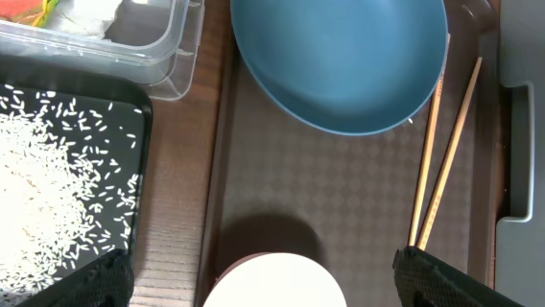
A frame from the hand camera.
- Compare the depth of the point at (540, 299) and the point at (44, 139). Which is farther?
- The point at (540, 299) is the farther one.
- Where along the depth axis is the yellow-orange snack wrapper near (0, 3), counting from the camera?
- 21.1 centimetres, roughly.
- Judging from the image, how far is the point at (343, 40) from the point at (2, 8)?
- It's about 28.1 centimetres.
- So is the point at (343, 40) further from the camera than 20 centimetres, would you say? Return a boolean.
- True
- Depth to the point at (2, 8), please.
- 21.2 centimetres or so.
- Find the distance between the point at (4, 259) and the camera.
- The depth is 22.4 centimetres.
